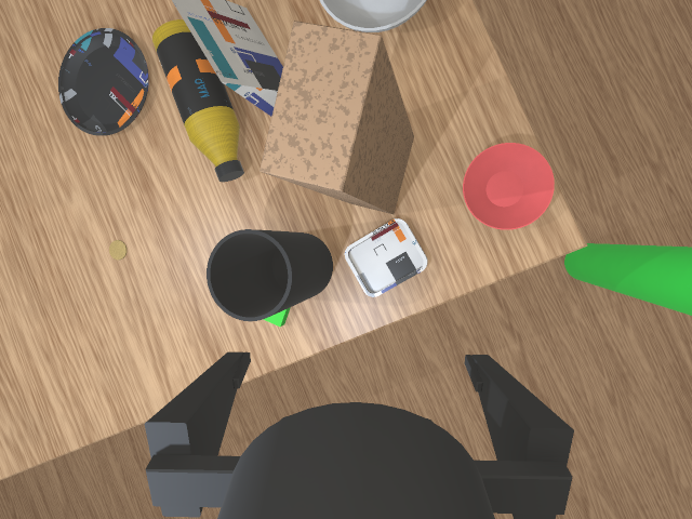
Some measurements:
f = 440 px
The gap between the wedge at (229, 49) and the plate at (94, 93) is 10 cm.
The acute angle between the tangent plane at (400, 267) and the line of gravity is 90 deg.
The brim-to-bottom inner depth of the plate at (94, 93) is 1 cm.
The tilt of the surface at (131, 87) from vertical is 90 deg.
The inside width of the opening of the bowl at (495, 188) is 8 cm.
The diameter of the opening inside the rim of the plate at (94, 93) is 12 cm.
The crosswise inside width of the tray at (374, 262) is 6 cm.
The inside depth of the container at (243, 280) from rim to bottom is 14 cm.
